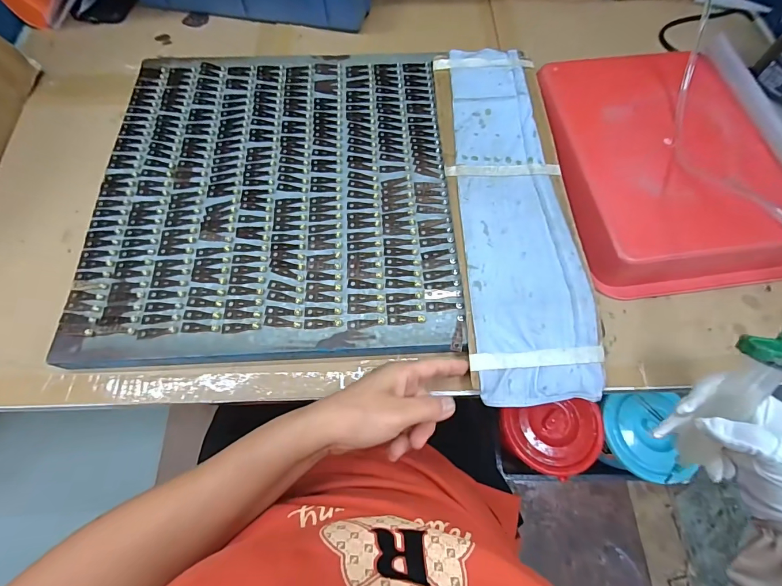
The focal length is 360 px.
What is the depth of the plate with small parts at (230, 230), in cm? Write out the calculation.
Edge pixels: (58, 322), (467, 322)
Real size: about 45.0 cm
Size in the image = 467 - 58 = 409 px
Depth = focal length * real size / size in the image = 360 * 45.0 / 409 = 39.6 cm
